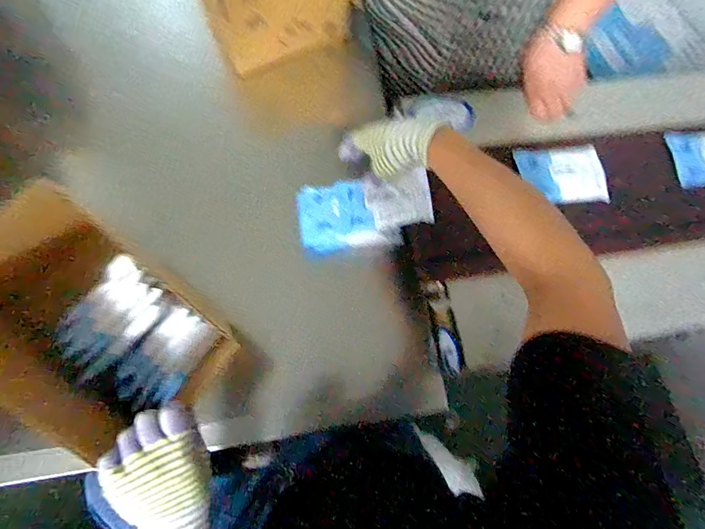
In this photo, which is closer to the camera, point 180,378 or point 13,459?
point 180,378

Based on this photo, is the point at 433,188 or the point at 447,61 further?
the point at 447,61

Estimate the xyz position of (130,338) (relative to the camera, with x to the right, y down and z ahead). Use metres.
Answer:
(-0.258, 0.086, 0.450)

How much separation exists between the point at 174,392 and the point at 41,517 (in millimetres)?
360

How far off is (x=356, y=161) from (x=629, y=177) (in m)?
0.615

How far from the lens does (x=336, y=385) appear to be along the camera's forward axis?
0.614 m

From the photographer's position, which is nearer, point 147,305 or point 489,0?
point 147,305

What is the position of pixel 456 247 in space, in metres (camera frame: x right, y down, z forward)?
(0.140, -0.023, 0.521)

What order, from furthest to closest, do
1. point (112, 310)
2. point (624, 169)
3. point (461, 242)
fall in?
point (624, 169) → point (461, 242) → point (112, 310)

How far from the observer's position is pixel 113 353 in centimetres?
44.3

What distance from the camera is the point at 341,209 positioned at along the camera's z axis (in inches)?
22.53

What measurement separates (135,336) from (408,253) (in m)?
0.370

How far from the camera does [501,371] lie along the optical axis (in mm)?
458

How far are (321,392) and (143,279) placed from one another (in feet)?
1.049

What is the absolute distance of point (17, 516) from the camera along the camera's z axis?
0.567m

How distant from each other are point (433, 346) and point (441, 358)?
0.023 m

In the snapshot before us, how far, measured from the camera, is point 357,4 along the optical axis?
0.703 m

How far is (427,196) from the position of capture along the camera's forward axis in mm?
550

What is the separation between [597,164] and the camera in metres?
0.608

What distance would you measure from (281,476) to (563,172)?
25.58 inches

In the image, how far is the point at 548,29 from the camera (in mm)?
599

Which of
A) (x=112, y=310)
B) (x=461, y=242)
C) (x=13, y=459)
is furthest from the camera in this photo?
(x=13, y=459)

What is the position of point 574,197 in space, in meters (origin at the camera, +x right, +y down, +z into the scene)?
(0.351, -0.107, 0.612)
